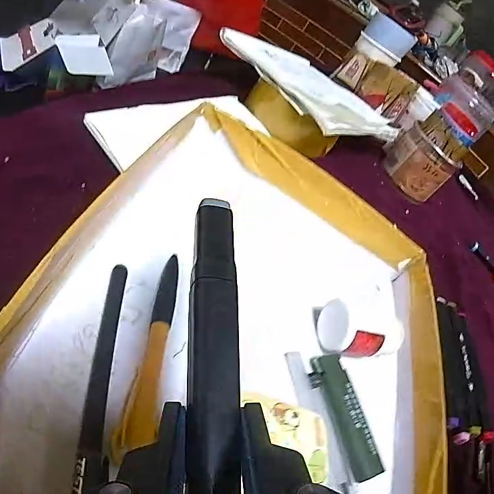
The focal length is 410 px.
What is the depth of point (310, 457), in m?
0.18
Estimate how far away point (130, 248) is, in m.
0.22
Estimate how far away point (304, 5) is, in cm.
110.0
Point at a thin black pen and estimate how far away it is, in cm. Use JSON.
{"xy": [103, 368], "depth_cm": 17.6}
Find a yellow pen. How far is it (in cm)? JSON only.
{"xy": [157, 335], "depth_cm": 19.5}
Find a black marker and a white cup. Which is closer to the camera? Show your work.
Black marker: at (213, 382), depth ≈ 11.4 cm
White cup: at (356, 332), depth ≈ 23.3 cm
Depths: 11.4 < 23.3
Closer: black marker
